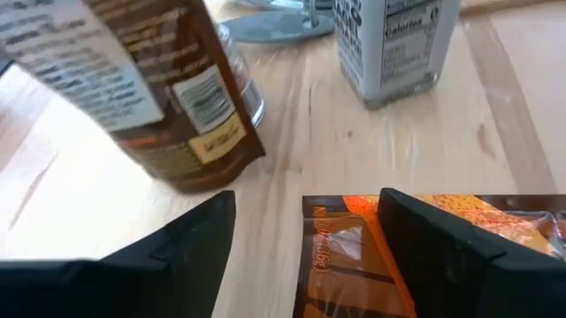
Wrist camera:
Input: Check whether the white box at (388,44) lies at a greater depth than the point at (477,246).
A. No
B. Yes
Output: B. Yes
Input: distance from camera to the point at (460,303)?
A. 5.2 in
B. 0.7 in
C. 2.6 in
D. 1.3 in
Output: C. 2.6 in
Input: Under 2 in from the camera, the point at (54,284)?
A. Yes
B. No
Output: A. Yes
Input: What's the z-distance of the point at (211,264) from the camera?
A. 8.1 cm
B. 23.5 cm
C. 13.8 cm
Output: A. 8.1 cm
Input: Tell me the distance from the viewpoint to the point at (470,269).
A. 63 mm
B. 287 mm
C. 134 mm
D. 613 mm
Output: A. 63 mm
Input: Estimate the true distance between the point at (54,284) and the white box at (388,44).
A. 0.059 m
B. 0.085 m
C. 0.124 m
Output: C. 0.124 m
